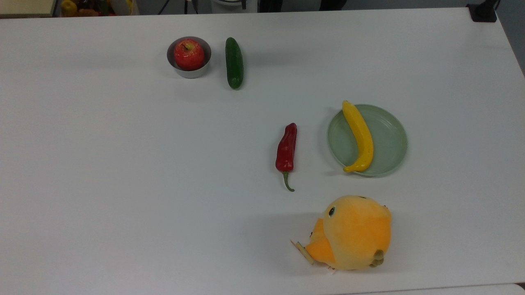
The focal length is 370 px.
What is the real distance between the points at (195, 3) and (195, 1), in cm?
0.5
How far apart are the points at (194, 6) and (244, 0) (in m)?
0.10
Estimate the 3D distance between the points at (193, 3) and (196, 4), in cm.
1.4
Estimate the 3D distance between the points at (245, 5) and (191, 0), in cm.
10.3
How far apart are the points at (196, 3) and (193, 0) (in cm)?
1.5
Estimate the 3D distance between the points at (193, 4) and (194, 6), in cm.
0.5
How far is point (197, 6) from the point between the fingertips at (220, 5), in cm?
4.4
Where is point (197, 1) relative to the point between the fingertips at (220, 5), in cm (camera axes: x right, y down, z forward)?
-4.3, -0.5, -0.8
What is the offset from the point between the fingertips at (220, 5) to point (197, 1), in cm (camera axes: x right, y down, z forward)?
-4.3, -0.6, -0.8
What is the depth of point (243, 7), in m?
0.70
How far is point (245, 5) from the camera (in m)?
0.70
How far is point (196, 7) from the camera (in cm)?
70.4
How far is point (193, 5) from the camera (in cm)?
69.6
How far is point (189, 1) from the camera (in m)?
0.69
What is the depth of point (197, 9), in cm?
70.8
